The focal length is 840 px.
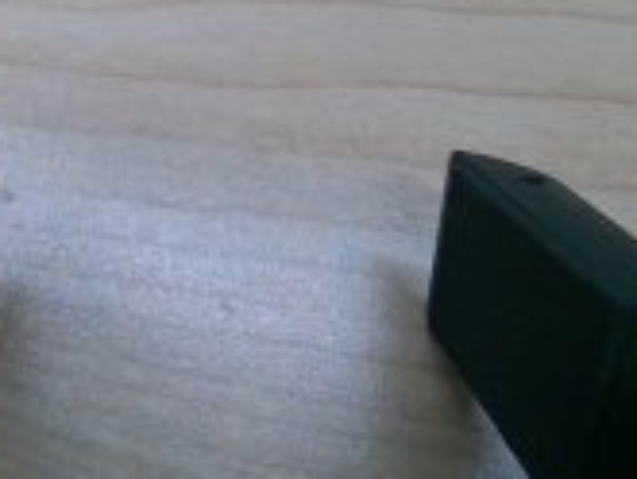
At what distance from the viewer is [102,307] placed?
10.7cm

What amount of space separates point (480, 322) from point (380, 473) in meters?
0.026

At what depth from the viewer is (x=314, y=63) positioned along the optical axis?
0.427 ft

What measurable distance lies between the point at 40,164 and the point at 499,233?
0.207ft

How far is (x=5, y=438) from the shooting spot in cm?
9.7

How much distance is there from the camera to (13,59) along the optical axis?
12.0cm

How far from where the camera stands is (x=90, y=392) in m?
0.102

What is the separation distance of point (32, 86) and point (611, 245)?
0.081 metres

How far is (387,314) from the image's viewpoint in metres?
0.114

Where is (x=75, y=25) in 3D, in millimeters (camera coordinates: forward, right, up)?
(125, -38, 33)

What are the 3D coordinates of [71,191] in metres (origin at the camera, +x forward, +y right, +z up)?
(0.113, -0.034, 0.007)

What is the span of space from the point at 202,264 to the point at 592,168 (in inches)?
2.32

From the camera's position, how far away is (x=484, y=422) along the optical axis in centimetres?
11.1

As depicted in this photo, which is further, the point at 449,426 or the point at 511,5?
the point at 511,5

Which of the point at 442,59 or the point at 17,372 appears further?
the point at 442,59

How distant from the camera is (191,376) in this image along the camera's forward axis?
105 mm

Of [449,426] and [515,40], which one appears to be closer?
[449,426]

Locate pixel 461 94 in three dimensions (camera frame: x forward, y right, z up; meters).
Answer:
(0.132, 0.021, 0.022)

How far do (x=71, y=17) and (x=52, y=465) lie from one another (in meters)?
0.068

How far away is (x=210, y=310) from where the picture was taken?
4.32 inches

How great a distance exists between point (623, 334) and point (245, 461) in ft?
0.158
